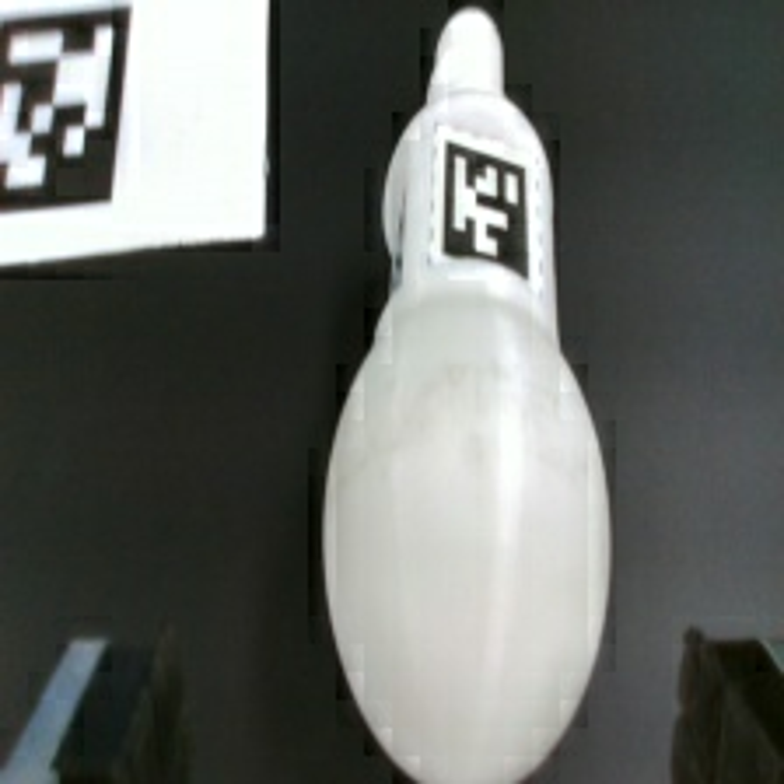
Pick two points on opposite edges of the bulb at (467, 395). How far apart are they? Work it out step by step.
Actual span ≈ 4.6 cm
Opposite edges: (348, 395), (582, 395)
Span in pixels = 582 − 348 = 234 px
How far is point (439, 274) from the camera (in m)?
0.116
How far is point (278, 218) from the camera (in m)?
0.178
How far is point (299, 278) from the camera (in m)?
0.173
